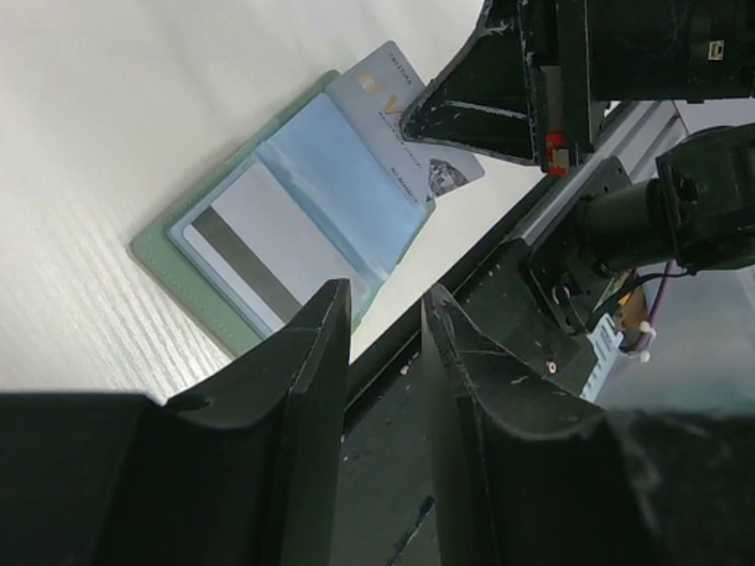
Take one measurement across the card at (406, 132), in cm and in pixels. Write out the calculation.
Physical size: about 8.6 cm
Edge pixels: (357, 63), (448, 190)
Size in the image = sqrt((448 - 357)^2 + (190 - 63)^2) = 156 px
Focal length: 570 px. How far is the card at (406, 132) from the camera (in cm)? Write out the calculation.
Depth = focal length * physical size / size in the image = 570 * 8.6 / 156 = 31.4 cm
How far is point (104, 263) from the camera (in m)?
0.225
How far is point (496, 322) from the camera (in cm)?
36.6
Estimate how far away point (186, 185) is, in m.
0.255
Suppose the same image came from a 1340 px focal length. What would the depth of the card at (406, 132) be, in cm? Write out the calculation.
Depth = focal length * physical size / size in the image = 1340 * 8.6 / 156 = 73.9 cm
